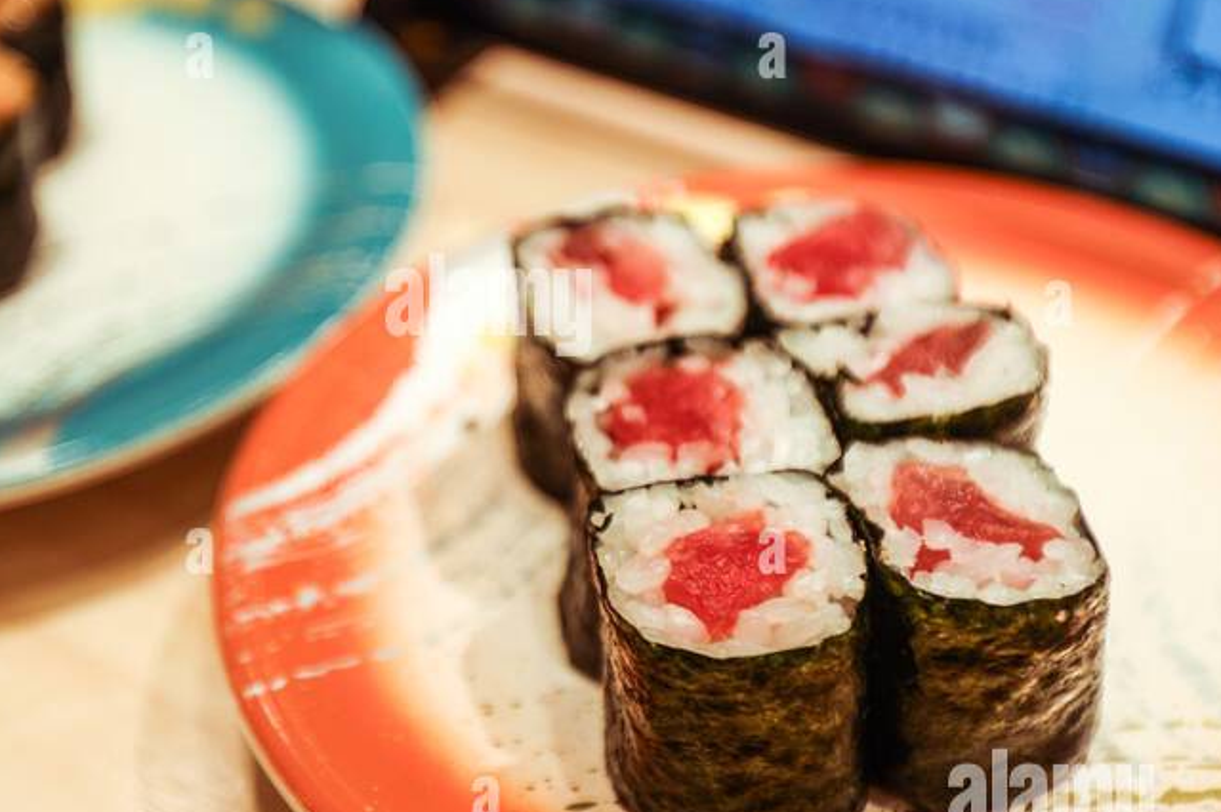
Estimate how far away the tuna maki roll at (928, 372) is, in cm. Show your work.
Endpoints: (776, 340), (1047, 350)
Real size ≈ 3.1 cm
Size in pixels = √((1047 - 776)² + (350 - 340)²) = 271 px
Focal length ≈ 1880 px
Depth = focal length · real size / size in pixels = 1880 · 3.1 / 271 = 21.5 cm
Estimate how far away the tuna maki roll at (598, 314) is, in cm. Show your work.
Endpoints: (565, 212), (565, 502)
Real size ≈ 3.6 cm
Size in pixels = 502 - 212 = 290 px
Depth = focal length · real size / size in pixels = 1880 · 3.6 / 290 = 23.3 cm
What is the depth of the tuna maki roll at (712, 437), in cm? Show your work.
Endpoints: (561, 637), (821, 400)
Real size ≈ 4.0 cm
Size in pixels = √((821 - 561)² + (637 - 400)²) = 352 px
Depth = focal length · real size / size in pixels = 1880 · 4.0 / 352 = 21.4 cm
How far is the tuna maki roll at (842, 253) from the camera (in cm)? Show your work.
Endpoints: (747, 289), (950, 264)
Real size ≈ 2.5 cm
Size in pixels = √((950 - 747)² + (289 - 264)²) = 205 px
Depth = focal length · real size / size in pixels = 1880 · 2.5 / 205 = 22.9 cm
